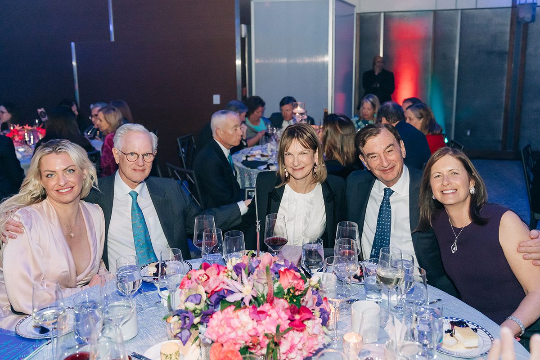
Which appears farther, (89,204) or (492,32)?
(492,32)

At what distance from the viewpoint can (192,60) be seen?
792 centimetres

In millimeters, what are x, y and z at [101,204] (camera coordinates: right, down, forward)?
(-977, 139, 2762)

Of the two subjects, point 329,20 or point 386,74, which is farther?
point 386,74

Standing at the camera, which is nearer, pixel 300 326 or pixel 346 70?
pixel 300 326

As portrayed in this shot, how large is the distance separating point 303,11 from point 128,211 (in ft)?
19.8

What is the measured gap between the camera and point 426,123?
5.66m

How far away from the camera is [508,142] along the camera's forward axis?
377 inches

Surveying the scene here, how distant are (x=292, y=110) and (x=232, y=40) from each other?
164 centimetres

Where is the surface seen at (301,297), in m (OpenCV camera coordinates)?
(0.09, 0.34, 1.40)

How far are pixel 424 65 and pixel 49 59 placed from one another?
729cm

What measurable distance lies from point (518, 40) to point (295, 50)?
14.6 ft

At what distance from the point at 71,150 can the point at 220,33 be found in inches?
225

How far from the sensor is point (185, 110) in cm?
810

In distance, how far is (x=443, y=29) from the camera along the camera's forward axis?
30.9ft

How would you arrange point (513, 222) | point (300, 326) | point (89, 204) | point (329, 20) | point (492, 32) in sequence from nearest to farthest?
point (300, 326), point (513, 222), point (89, 204), point (329, 20), point (492, 32)

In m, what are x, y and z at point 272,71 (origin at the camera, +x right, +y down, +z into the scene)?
(0.04, -1.88, 8.27)

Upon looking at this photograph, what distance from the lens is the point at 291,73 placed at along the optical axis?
26.9ft

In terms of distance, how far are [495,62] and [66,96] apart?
825 centimetres

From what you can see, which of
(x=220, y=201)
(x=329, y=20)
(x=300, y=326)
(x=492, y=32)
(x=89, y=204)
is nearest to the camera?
(x=300, y=326)

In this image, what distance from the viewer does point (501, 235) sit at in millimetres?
2205

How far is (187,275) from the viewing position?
1579mm

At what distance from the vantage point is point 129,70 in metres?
8.30
